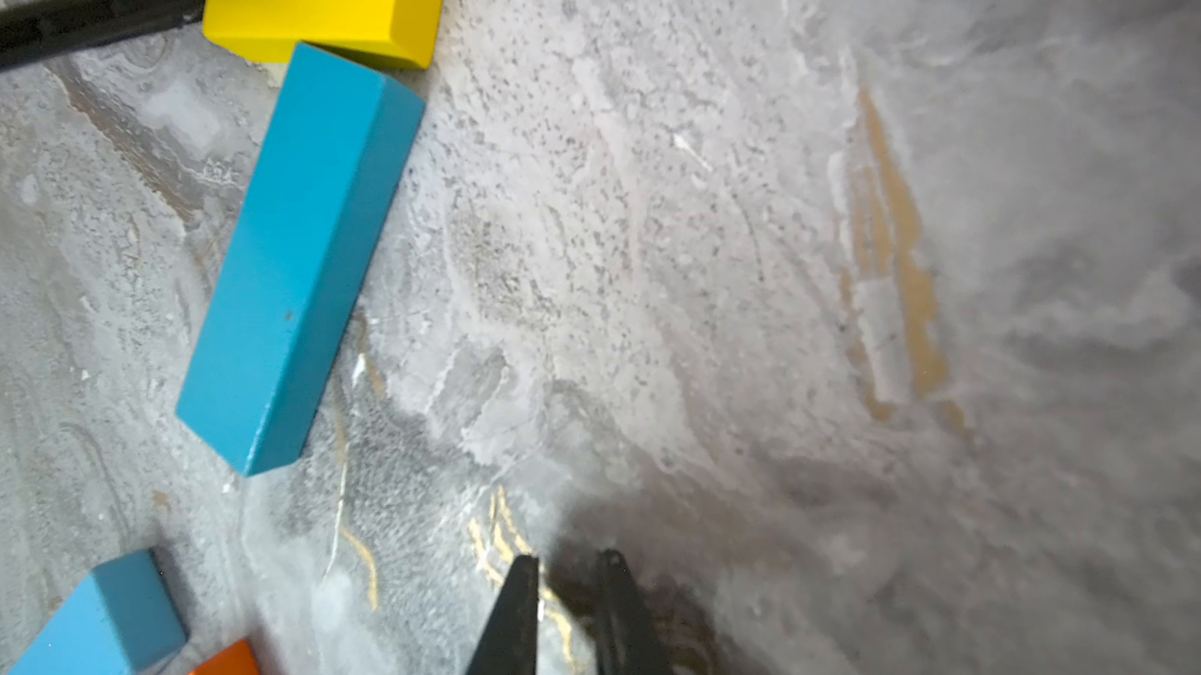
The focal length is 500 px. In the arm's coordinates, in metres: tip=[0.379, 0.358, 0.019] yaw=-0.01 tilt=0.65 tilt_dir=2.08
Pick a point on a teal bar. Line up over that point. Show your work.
Teal bar: pixel (298, 259)
Going straight down, the gripper lands at: (584, 573)
Gap right in the image ≈ -0.060 m
Gap up in the image ≈ 0.058 m
Image right, in the arm's axes = (cos(yaw), sin(yaw)) = (cos(-0.01), sin(-0.01)) = (1.000, -0.010)
Image up, in the arm's axes = (-sin(yaw), cos(yaw)) = (0.010, 1.000)
Move = gap right × image right + gap up × image up = -0.060 × (1.000, -0.010) + 0.058 × (0.010, 1.000) = (-0.059, 0.059) m
Goal = tip + move = (0.379, 0.358) + (-0.059, 0.059) = (0.320, 0.417) m
Length of the move = √((-0.059)² + 0.059²) = 0.083 m
Lined up before moving (within 0.02 m)? 0.083 ≥ 0.02, so no
